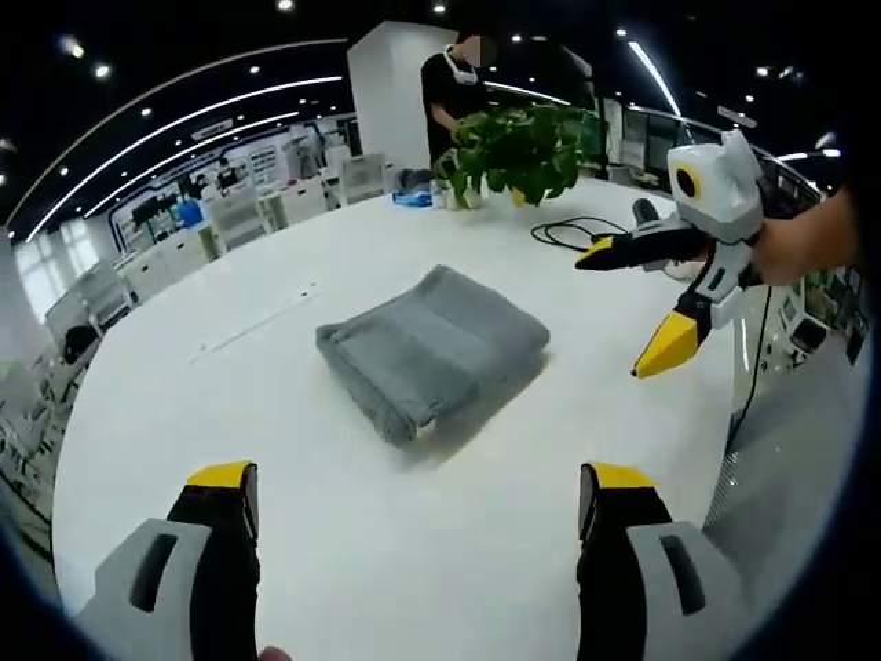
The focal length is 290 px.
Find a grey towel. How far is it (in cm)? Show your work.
Pixel: (438, 350)
Endpoints: (350, 393), (515, 307)
Apparent size = √((515 - 350)² + (393 - 307)²) = 186 px
True size ≈ 18.5 cm
Distance from the camera = focal length · true size / apparent size = 290 · 18.5 / 186 = 28.8 cm
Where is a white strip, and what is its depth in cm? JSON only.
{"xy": [295, 113], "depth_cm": 398.5}
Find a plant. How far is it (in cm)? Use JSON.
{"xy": [527, 150], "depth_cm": 53.1}
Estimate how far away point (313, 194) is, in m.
2.314
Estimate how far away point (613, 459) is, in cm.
19.5
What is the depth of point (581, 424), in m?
0.228
